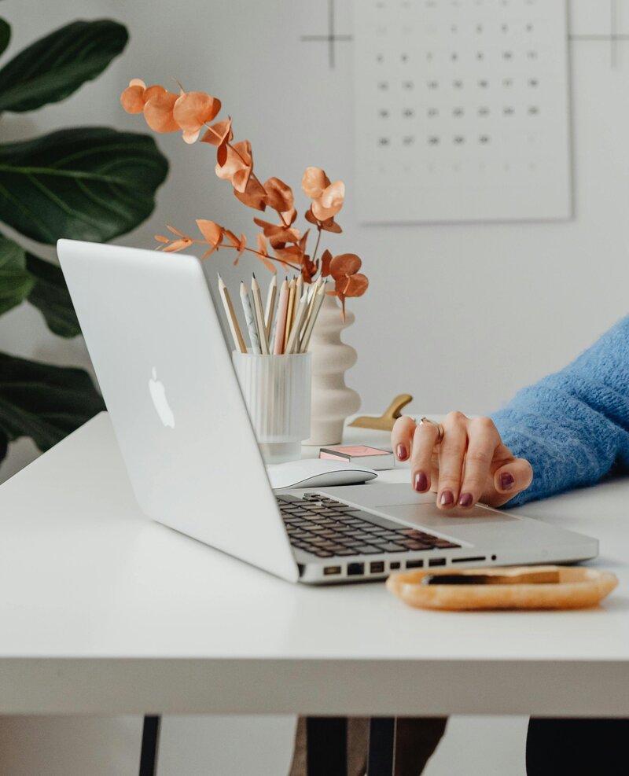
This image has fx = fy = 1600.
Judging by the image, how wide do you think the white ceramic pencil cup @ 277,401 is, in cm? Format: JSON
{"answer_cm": 5.9}
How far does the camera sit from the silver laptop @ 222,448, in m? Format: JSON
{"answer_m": 1.057}
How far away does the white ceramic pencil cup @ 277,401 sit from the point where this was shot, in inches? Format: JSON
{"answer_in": 58.1}
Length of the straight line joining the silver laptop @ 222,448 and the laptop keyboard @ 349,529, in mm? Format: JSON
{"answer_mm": 117}
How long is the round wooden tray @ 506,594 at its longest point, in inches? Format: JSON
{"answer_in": 5.5}
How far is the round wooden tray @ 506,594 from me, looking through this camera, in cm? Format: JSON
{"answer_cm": 98.2}
